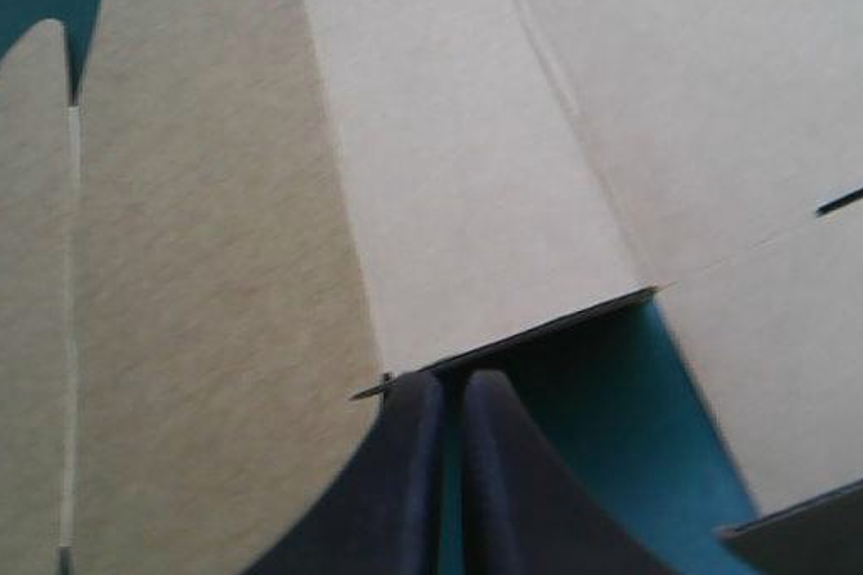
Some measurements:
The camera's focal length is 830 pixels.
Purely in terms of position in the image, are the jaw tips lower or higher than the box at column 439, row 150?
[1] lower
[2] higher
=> 1
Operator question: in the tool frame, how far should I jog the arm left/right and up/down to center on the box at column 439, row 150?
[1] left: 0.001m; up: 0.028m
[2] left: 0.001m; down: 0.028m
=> 2
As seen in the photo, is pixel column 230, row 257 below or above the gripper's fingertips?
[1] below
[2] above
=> 2
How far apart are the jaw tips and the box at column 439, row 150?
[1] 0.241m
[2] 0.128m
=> 1
